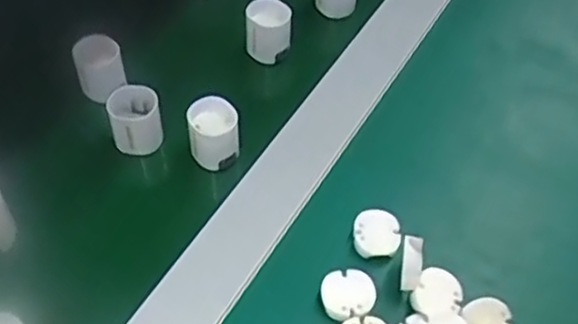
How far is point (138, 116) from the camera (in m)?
0.428
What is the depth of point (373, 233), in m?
0.385
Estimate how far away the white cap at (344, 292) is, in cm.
37.1
